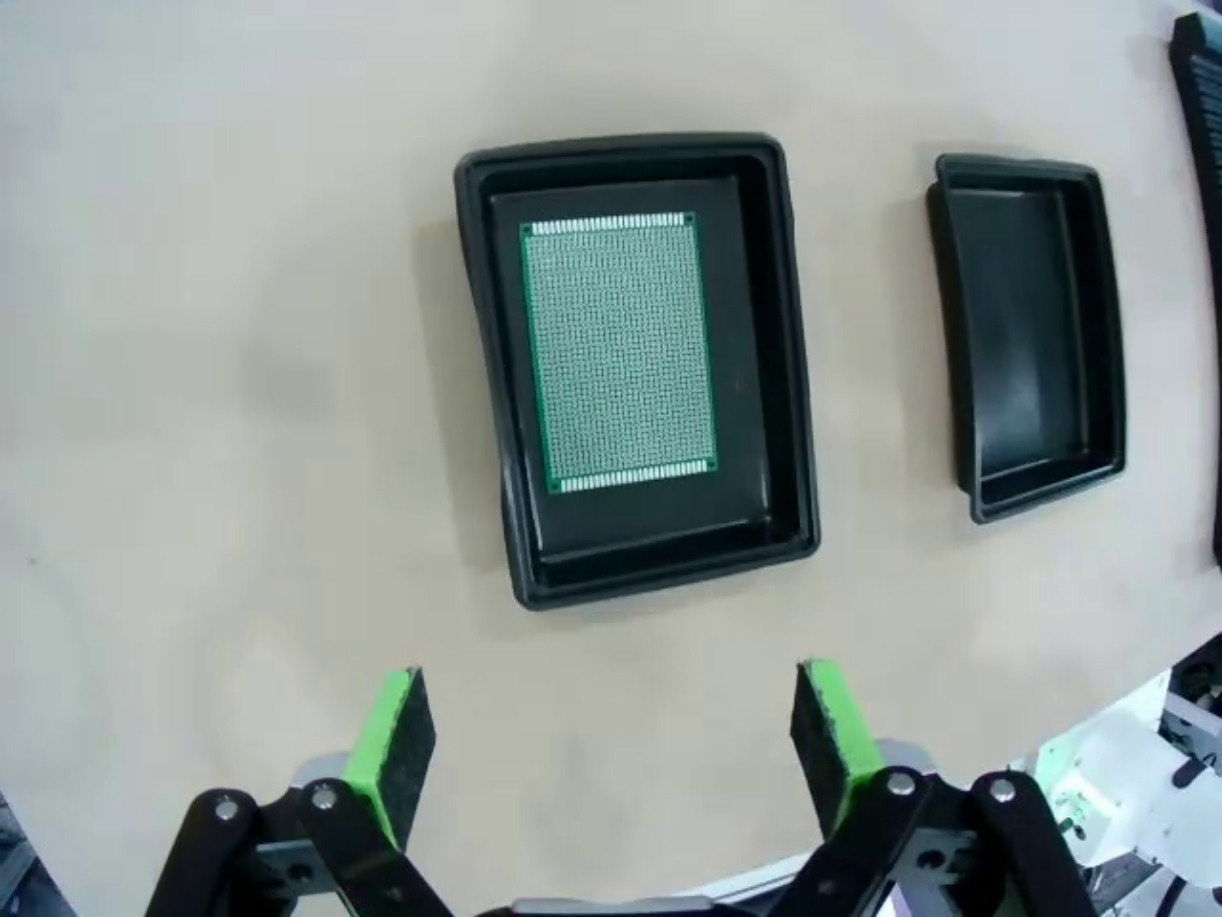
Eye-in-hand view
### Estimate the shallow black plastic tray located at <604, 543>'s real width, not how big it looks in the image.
5.3 in

